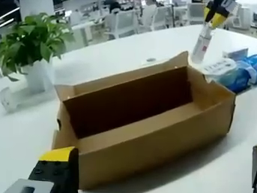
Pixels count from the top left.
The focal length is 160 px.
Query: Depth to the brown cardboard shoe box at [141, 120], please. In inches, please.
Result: 13.8 inches
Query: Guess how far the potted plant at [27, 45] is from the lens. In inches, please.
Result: 18.6 inches
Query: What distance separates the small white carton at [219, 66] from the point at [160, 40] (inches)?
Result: 24.3 inches
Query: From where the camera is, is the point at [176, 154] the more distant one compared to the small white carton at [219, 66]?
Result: no
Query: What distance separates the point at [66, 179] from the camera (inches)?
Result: 3.0 inches
